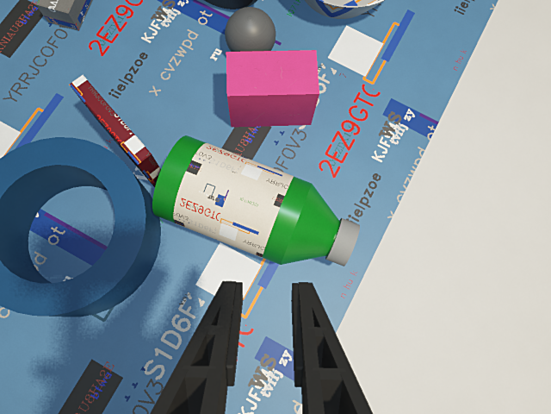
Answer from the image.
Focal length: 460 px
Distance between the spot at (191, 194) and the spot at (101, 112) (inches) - 3.2 inches
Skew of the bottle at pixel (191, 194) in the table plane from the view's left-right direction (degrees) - 21 deg
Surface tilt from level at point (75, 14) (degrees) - 90 deg
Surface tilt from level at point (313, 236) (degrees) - 39 deg
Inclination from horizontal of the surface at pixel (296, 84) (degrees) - 0 deg
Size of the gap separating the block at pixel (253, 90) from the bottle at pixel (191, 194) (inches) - 1.2 inches
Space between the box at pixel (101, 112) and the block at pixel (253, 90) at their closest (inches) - 2.5 inches
